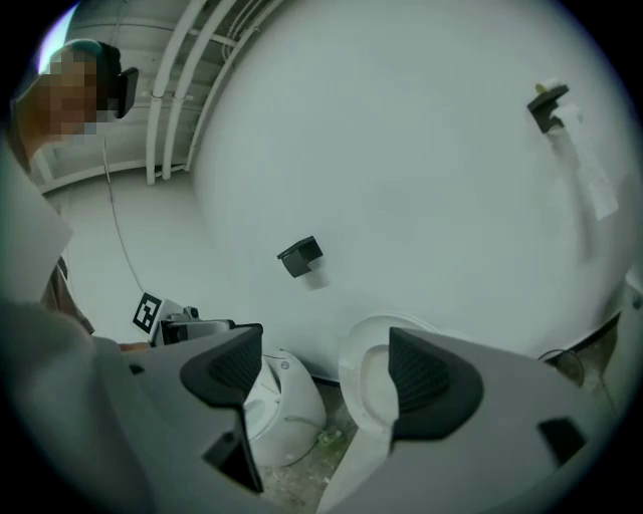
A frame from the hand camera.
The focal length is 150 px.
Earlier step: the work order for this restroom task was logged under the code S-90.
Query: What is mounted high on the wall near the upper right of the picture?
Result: A dark holder with white paper hanging from it
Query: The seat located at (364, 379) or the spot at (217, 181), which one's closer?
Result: The seat located at (364, 379)
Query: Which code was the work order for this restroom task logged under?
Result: The work order was logged under the code S-90.
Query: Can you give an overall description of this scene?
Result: A wide-angle view from a gripper shows a plain white wall with two dark fixtures on it and white toilet-like fixtures below. A person wearing a headset, with the face blurred, is at the upper left beneath exposed ceiling pipes. The gripper's pale body and dark ribbed fingertips fill the lower part of the view.
